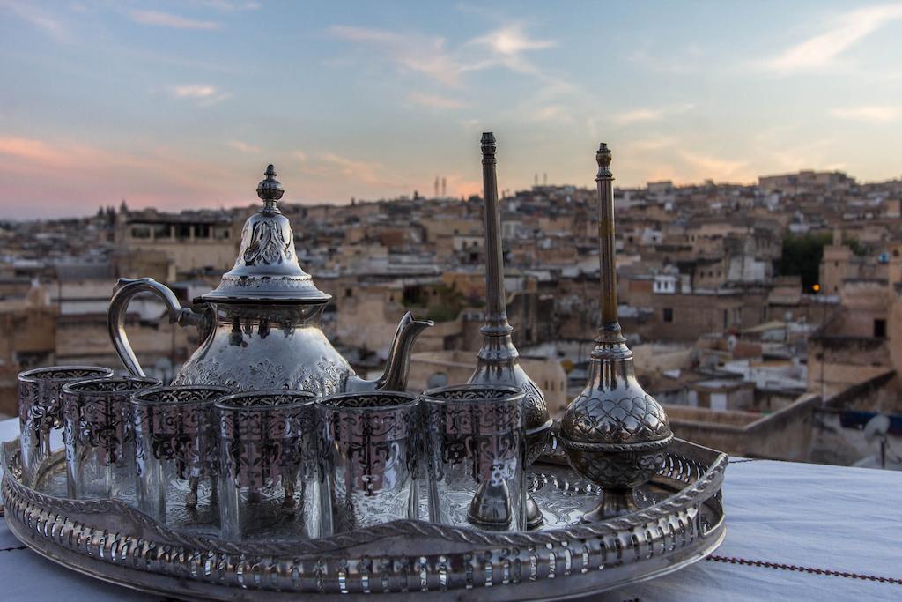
[request] For the slender metal stem at <492, 246> and the silver filigree glass holder at <268, 466>, how much farther from the camera is the first? Use metres. Return JSON.
[reply] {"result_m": 0.133}
[request] Estimate depth: the teapot lid at <267, 259>. Use metres. Return JSON.
[reply] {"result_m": 1.002}
[request] Which would the camera see as farther away: the spot at pixel <280, 435> or the silver teapot at <264, 320>? Return JSON.
[reply] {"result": "silver teapot at <264, 320>"}
[request] Estimate depth: the spot at pixel <480, 422>. Use metres. Return JSON.
[reply] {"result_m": 0.832}
